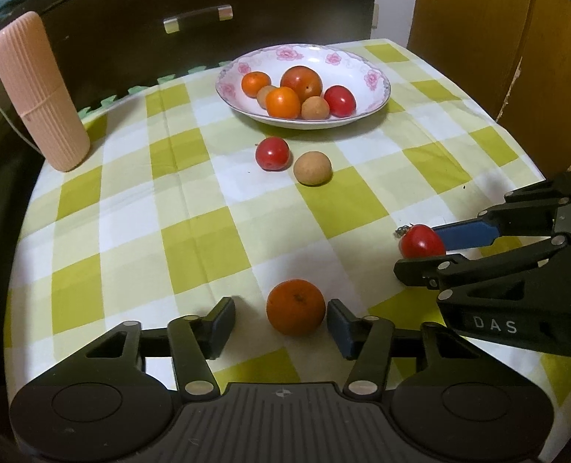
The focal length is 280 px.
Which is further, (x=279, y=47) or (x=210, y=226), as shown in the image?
(x=279, y=47)

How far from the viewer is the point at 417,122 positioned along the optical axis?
10.64 inches

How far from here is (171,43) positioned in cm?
29.8

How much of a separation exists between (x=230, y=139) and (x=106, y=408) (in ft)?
0.814

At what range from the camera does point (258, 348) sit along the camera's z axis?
154 millimetres

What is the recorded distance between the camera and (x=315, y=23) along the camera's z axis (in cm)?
33.9

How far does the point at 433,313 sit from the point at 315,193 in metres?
0.128

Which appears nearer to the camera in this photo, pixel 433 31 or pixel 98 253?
pixel 98 253

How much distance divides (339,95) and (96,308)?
277 millimetres

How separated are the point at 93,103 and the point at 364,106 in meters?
0.382

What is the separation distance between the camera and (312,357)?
151 millimetres

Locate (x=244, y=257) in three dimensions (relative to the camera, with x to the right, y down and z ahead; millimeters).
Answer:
(-28, 18, 188)

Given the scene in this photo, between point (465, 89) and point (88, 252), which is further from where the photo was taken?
point (465, 89)

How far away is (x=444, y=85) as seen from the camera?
0.318m

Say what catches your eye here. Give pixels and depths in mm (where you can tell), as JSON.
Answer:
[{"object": "ribbed pink cylinder", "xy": [38, 91]}, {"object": "small orange", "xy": [295, 307], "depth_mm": 137}, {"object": "tan round fruit", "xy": [312, 167], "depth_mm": 208}, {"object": "red tomato", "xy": [272, 153], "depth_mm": 218}, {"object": "flowered white bowl", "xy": [372, 75], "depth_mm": 274}]

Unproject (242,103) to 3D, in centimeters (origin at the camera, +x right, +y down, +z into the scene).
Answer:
(-4.4, -13.5, 26.6)

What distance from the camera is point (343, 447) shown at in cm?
4.0

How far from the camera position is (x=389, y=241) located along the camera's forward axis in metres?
0.195
